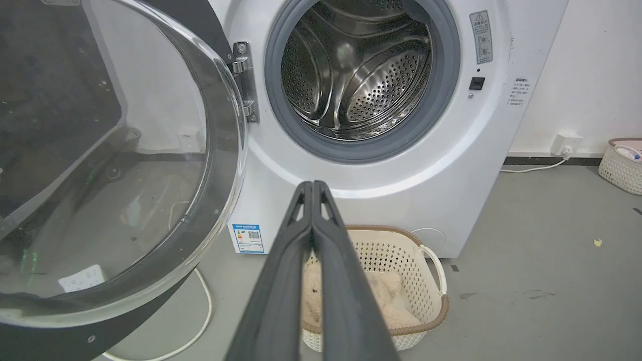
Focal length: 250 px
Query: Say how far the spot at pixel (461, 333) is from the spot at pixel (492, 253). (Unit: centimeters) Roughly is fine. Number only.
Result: 29
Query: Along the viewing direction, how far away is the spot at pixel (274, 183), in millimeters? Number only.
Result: 537
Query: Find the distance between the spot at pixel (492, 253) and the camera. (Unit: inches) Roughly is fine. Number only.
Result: 28
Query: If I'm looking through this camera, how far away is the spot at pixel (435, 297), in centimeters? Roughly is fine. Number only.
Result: 46
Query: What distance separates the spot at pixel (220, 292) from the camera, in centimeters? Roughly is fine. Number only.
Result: 61
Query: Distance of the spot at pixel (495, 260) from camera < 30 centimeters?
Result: no
